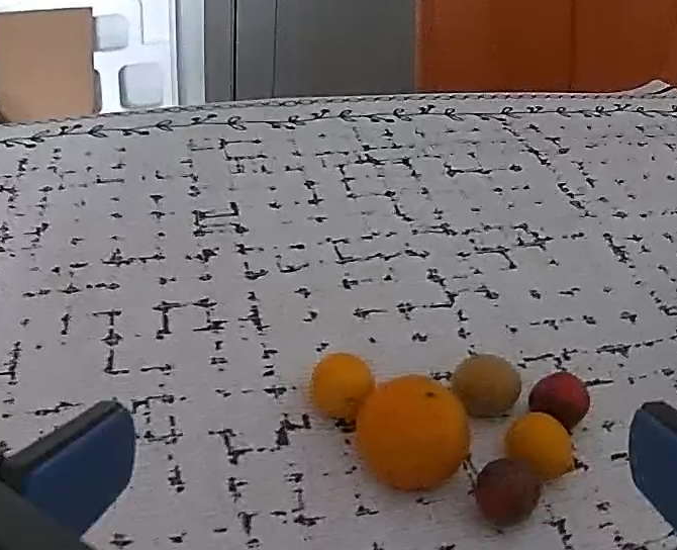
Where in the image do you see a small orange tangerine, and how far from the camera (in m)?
[341, 385], 0.285 m

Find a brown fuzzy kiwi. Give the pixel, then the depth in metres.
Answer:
(487, 385), 0.293 metres

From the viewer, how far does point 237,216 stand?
1.345ft

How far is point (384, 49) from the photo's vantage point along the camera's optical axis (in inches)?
71.01

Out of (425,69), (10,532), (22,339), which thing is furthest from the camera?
(425,69)

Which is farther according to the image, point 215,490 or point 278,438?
point 278,438

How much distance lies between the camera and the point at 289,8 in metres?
1.688

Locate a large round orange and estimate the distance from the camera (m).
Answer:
(414, 431), 0.260 m

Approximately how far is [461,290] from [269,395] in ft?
0.380

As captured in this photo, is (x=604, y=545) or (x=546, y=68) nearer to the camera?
(x=604, y=545)

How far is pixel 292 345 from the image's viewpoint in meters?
0.325

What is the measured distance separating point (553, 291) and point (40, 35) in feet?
4.948

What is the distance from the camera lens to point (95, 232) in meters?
0.390

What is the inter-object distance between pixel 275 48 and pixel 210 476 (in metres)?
1.596

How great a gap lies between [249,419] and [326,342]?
0.055 m

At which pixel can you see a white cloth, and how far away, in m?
[293,203], 0.422 m

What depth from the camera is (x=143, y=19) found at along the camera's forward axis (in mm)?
1606

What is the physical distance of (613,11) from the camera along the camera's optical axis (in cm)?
83.2

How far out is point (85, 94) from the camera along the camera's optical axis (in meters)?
1.628

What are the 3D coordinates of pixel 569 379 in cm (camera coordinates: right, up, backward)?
(9.2, -4.3, -29.1)

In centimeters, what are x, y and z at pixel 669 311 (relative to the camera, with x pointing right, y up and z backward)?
(17.0, -2.1, -36.1)

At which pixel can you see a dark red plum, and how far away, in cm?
(558, 400), 28.8 cm
